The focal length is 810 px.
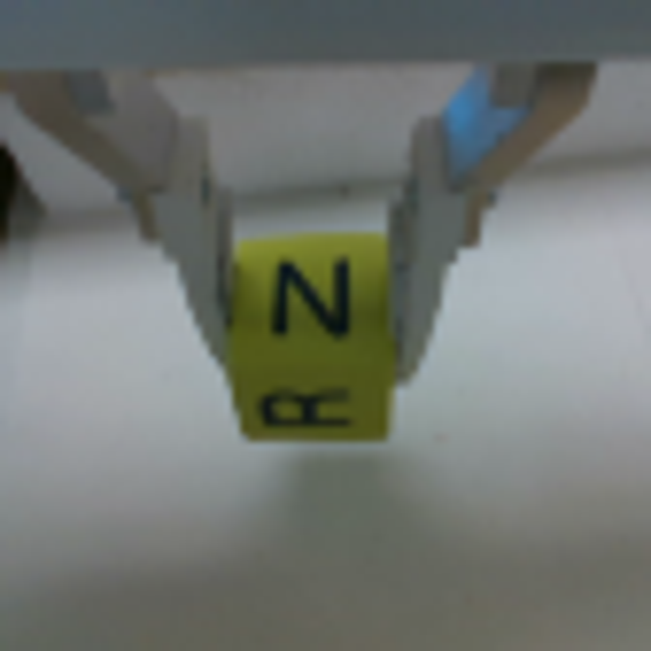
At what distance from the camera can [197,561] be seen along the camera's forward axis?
0.729 feet

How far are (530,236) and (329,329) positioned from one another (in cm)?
11.7

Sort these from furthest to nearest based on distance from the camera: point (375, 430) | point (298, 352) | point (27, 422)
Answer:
point (27, 422) → point (375, 430) → point (298, 352)

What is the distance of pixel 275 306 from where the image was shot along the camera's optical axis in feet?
0.600

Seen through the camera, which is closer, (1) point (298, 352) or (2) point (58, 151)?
(1) point (298, 352)

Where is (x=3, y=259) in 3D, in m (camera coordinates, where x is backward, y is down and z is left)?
(-0.285, -0.023, 0.114)

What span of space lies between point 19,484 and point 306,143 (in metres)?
0.139

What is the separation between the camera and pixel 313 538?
0.223 metres

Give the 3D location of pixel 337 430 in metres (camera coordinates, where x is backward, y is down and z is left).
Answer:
(-0.209, 0.027, -0.001)

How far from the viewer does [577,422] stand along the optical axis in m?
0.235

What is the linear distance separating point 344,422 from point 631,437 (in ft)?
0.279

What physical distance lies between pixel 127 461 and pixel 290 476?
4.9 centimetres

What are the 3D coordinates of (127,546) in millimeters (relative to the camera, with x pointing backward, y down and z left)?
(-226, 61, 57)

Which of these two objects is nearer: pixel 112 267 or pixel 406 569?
pixel 406 569

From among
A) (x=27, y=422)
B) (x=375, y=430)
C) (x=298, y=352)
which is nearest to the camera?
(x=298, y=352)

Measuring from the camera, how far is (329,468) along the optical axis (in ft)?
0.766

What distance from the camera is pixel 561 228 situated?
0.895 feet

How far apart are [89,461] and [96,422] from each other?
1.3cm

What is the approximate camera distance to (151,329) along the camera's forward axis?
26.4cm

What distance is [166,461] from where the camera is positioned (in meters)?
0.239

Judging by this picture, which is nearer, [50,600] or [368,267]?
[368,267]

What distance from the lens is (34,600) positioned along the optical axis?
220mm

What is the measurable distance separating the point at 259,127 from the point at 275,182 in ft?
0.083
